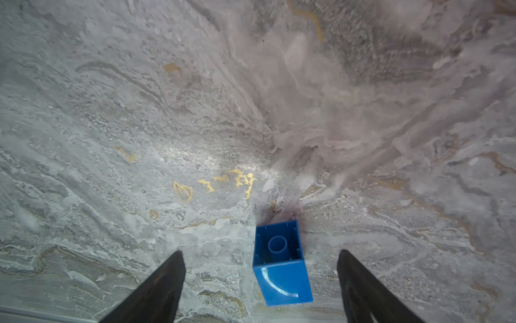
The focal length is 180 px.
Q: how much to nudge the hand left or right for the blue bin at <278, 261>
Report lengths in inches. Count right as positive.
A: 0.5
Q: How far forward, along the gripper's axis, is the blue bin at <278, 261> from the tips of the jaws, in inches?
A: 0.3
